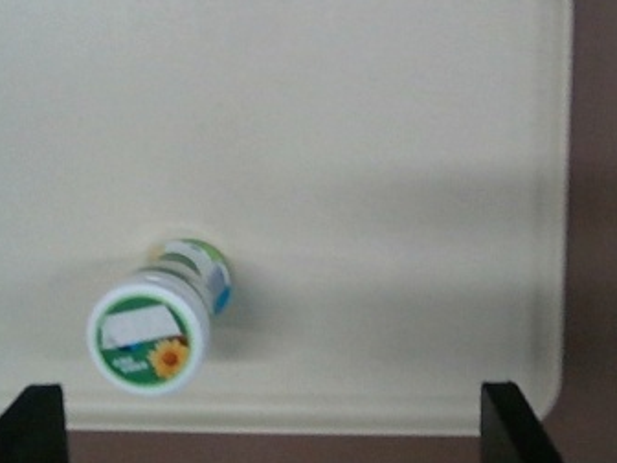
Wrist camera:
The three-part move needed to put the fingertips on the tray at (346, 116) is 2.2 cm to the right, 3.8 cm up and 23.7 cm forward.
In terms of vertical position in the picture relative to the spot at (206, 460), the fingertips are further up.
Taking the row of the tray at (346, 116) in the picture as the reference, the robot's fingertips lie below it.
